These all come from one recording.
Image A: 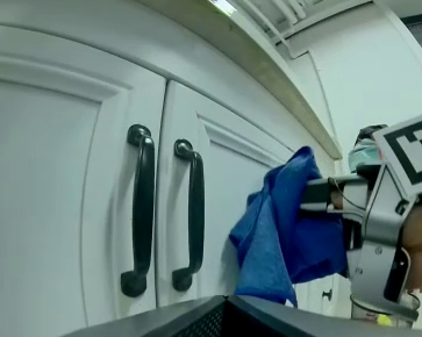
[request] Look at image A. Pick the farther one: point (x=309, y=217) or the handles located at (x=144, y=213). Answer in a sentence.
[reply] Depth comparison of point (x=309, y=217) and the handles located at (x=144, y=213): the farther is point (x=309, y=217).
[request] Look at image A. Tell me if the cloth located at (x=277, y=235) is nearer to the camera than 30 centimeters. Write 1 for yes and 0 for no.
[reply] 1
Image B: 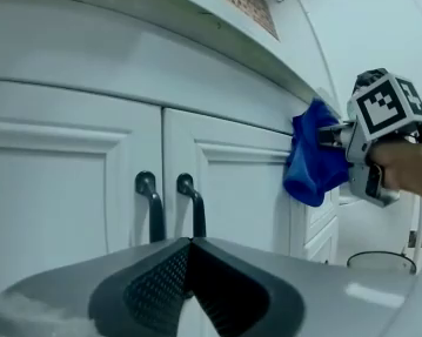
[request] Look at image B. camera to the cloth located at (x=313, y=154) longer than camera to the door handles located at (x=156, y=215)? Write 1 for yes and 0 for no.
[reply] 1
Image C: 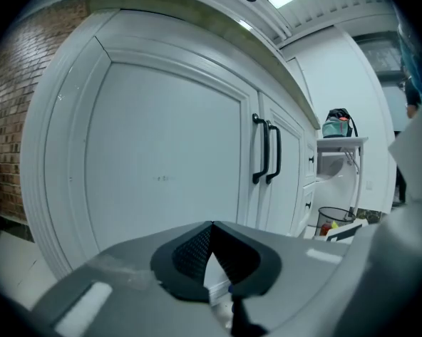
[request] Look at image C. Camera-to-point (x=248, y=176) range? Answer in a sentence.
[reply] Point (x=248, y=176) has a depth from the camera of 16.8 centimeters.
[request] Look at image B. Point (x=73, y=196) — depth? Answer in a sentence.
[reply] From the lens, point (x=73, y=196) is about 10.5 centimeters away.
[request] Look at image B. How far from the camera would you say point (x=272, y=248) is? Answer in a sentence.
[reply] The distance between the camera and point (x=272, y=248) comes out to 25.6 centimeters.
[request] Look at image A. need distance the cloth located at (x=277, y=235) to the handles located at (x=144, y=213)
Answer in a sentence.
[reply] The segment joining the cloth located at (x=277, y=235) and the handles located at (x=144, y=213) has a length of 12.1 centimeters.
